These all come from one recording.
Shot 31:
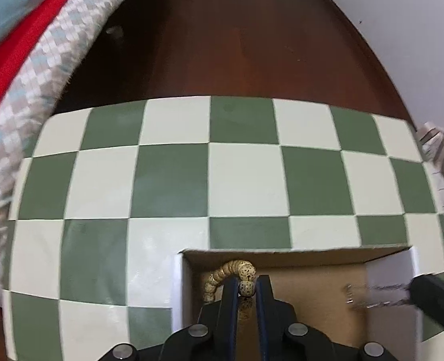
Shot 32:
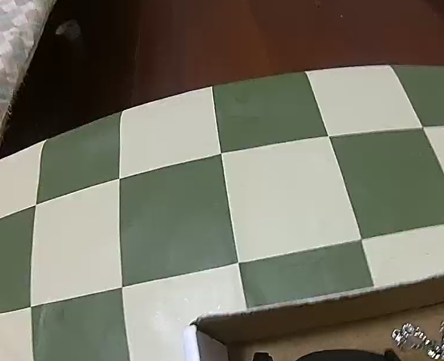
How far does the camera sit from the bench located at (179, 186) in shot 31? 23.4 centimeters
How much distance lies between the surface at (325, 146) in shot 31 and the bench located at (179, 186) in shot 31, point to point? 16.8 centimeters
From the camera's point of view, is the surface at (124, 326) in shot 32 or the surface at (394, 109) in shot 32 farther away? The surface at (394, 109) in shot 32
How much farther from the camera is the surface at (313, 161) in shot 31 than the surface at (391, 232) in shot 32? 5.2 centimeters
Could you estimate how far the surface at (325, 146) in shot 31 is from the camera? 26.6 centimeters
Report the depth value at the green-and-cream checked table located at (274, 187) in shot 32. 23.2 centimeters
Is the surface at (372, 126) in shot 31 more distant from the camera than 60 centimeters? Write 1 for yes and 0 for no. 0
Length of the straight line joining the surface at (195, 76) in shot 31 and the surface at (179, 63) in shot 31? 12.9 centimeters
